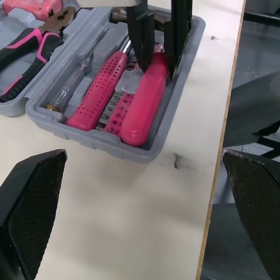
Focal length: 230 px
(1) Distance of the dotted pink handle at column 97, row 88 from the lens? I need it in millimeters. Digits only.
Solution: 209
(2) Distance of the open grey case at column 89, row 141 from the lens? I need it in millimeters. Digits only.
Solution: 184
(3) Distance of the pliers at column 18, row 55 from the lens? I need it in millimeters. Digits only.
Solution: 236
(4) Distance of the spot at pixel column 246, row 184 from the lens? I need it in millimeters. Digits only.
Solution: 89
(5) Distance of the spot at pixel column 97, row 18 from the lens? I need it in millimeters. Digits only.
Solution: 266
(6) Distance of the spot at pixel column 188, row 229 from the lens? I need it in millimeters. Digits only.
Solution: 170
